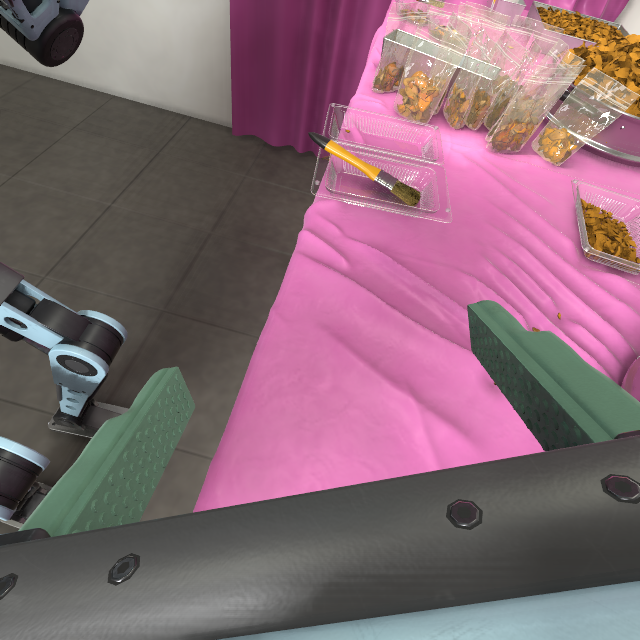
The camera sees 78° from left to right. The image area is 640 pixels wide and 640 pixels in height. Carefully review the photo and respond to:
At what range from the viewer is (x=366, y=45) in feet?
4.875

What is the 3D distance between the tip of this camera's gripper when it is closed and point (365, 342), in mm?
252

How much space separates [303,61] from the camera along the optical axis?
1598mm

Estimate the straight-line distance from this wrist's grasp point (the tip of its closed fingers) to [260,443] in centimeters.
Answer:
20.0

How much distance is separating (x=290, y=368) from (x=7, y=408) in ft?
3.398

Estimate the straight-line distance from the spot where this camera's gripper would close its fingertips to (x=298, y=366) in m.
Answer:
0.223

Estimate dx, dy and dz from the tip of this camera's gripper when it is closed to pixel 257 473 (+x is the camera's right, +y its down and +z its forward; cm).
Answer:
(-5.0, 10.6, 15.8)

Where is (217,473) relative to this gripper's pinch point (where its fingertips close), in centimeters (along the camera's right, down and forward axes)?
(-8.1, 10.4, 15.4)

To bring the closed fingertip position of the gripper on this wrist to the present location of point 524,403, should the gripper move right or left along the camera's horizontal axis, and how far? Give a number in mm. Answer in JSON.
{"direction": "right", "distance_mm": 54}

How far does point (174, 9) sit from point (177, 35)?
92mm

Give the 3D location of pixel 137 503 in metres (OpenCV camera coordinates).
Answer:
(-0.052, 0.052, 0.112)

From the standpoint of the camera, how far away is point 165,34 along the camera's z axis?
1706 millimetres

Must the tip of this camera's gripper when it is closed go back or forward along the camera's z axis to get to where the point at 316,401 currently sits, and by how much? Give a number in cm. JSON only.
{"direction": "forward", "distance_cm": 20.3}

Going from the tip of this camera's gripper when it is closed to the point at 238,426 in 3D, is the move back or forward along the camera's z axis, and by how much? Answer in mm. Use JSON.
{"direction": "forward", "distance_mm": 178}

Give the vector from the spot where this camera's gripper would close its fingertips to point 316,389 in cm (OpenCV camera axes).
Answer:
(-0.4, 4.9, 21.0)

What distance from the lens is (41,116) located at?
1.777m

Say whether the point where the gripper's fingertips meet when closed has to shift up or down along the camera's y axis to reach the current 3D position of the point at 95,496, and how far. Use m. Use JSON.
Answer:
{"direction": "down", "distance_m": 0.029}

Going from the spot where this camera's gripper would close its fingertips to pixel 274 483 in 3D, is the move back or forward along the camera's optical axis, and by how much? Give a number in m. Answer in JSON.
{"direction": "forward", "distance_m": 0.156}

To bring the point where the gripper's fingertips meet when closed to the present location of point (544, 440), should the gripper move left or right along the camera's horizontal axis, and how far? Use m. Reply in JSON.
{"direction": "right", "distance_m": 0.055}

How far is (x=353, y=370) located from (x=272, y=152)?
5.802 feet
